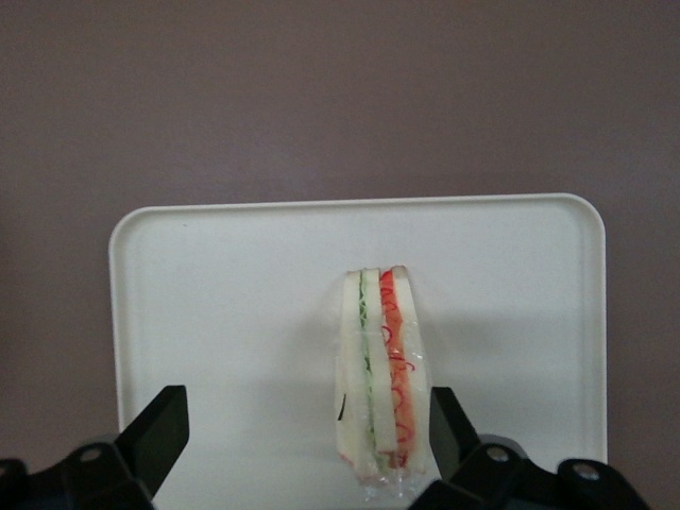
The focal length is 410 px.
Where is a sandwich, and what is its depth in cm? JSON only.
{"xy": [383, 377], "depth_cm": 26.2}
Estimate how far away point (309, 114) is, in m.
0.32
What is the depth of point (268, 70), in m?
0.32
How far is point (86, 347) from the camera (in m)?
0.33
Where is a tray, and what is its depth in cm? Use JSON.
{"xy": [213, 307], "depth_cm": 32.3}
